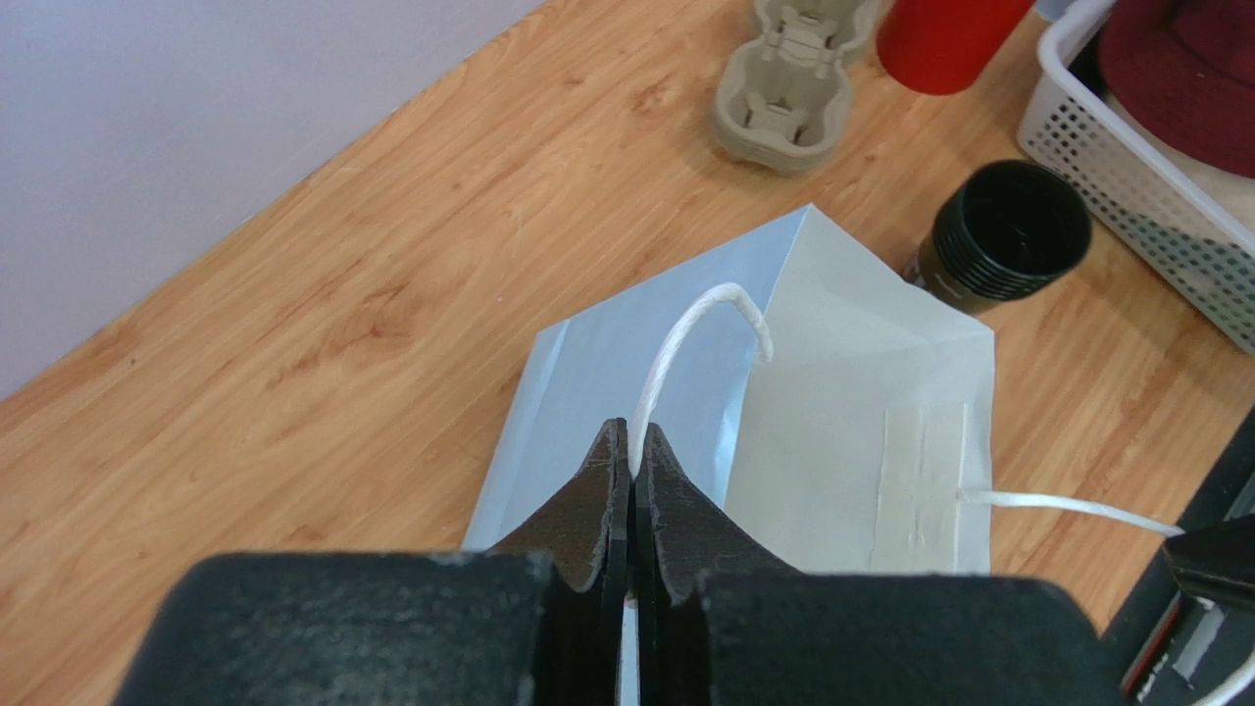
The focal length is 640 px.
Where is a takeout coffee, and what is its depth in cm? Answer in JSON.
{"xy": [1002, 231], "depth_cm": 47.0}
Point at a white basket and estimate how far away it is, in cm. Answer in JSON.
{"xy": [1128, 140], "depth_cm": 46.5}
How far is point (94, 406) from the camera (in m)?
0.48
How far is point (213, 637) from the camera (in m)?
0.03
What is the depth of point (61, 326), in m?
0.47
